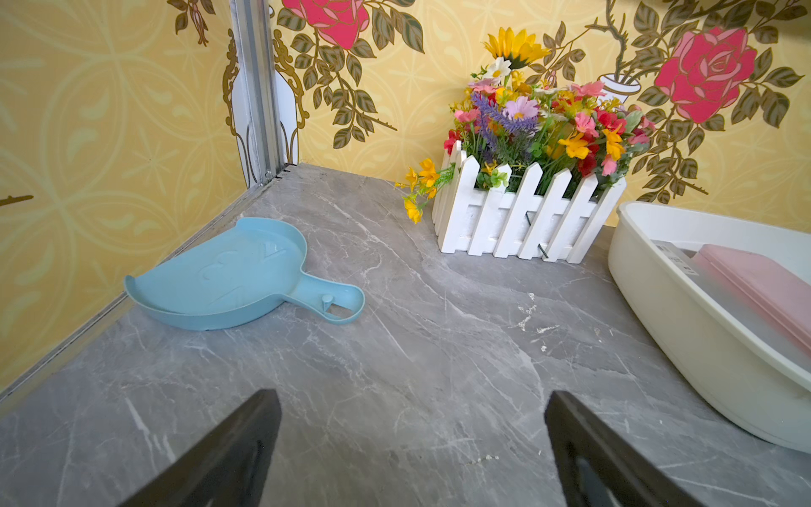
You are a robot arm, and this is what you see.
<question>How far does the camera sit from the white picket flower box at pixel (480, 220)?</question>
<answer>340 mm</answer>
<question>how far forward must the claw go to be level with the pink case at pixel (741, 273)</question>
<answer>209 mm</answer>
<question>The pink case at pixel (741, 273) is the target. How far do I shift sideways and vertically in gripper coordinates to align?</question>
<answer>377 mm right, then 83 mm down</answer>
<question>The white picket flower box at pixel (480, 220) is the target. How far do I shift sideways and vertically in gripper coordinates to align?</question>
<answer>87 mm right, then 40 mm down</answer>
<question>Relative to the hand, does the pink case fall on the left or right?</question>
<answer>right</answer>
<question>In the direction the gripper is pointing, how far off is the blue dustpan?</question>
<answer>154 mm</answer>
